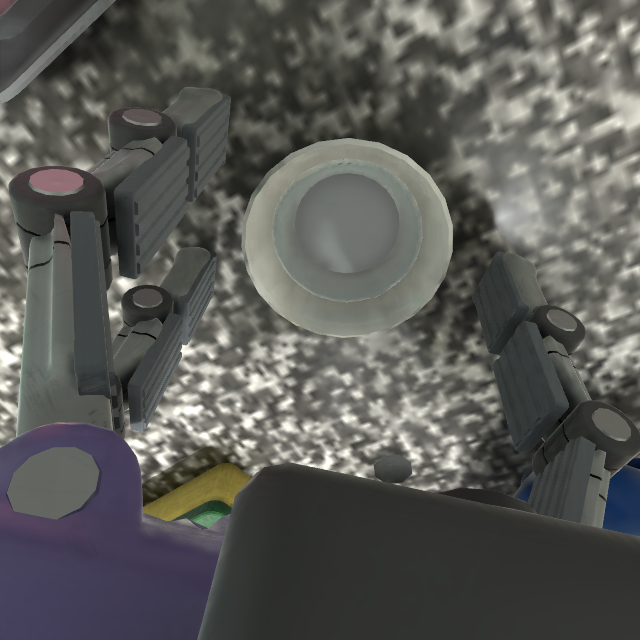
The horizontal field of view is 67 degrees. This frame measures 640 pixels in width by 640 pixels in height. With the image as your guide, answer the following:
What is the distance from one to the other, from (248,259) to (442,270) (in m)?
0.06

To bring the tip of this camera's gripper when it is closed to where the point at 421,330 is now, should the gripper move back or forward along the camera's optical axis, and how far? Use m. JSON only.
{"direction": "forward", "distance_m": 0.051}

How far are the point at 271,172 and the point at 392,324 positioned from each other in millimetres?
65

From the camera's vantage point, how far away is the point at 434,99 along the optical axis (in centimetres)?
15.8

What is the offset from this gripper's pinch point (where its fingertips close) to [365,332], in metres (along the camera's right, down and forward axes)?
(0.006, 0.022, 0.017)

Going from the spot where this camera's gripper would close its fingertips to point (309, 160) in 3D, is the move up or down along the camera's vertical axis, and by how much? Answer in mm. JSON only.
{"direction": "up", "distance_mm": 31}

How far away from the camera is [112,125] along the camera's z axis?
0.11 meters

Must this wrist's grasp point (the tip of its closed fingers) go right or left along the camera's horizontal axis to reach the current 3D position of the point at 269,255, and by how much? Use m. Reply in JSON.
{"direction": "left", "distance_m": 0.028}

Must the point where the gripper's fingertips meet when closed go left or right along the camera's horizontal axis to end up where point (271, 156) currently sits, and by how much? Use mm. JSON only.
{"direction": "left", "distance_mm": 28}

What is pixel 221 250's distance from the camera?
191mm

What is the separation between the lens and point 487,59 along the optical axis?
15.1 cm

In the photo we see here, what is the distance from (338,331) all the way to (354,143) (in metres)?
0.06

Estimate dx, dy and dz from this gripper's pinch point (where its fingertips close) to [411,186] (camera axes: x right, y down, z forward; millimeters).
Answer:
(19, -25, -1)

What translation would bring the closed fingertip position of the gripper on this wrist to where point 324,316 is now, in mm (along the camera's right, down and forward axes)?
(-9, 16, 21)

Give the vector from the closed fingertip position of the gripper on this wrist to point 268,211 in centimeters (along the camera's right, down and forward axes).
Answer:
(-2.7, -1.8, 0.6)

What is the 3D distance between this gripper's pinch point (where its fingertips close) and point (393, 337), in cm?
6.2

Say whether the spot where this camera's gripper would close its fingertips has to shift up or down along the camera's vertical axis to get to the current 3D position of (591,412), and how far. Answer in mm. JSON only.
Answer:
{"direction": "down", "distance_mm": 38}

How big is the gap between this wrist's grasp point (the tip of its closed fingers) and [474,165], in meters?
0.06

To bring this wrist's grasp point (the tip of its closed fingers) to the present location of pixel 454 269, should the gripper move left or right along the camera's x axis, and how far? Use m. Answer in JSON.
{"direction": "right", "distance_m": 0.042}

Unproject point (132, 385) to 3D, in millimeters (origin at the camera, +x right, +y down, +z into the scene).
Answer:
(-48, 17, 122)
